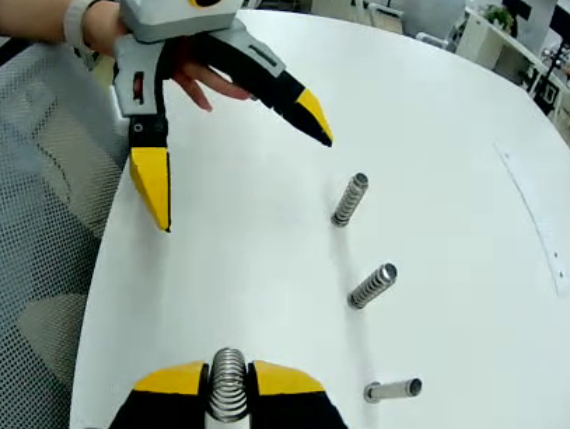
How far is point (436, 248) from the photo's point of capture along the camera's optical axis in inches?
11.06

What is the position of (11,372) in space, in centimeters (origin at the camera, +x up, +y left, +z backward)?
(-12.7, 20.8, -13.1)

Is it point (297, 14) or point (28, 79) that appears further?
point (297, 14)

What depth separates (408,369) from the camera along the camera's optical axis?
20.7 cm

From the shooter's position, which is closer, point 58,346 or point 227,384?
point 227,384

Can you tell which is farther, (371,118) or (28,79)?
(371,118)

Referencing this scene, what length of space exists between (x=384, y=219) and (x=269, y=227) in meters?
0.119

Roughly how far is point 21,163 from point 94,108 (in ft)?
0.349

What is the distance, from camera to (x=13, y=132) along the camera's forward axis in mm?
173

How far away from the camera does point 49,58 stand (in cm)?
18.8

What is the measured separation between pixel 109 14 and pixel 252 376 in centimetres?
25.1

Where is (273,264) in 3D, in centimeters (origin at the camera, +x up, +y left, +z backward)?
(-4.1, 0.9, -24.2)

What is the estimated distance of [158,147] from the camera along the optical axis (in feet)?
0.504

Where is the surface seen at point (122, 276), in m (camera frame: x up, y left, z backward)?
(-0.051, 0.131, -0.210)

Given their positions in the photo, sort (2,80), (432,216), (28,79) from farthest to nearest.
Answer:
(432,216) → (28,79) → (2,80)

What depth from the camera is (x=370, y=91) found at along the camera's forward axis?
436 mm

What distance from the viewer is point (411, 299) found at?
0.801ft

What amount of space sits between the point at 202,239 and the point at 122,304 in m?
0.088

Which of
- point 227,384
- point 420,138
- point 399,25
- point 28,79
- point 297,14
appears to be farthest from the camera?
point 399,25

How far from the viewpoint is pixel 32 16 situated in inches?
5.66

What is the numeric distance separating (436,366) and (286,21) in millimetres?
699

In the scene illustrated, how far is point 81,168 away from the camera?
10.30 inches

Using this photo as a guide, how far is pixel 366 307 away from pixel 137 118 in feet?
0.722
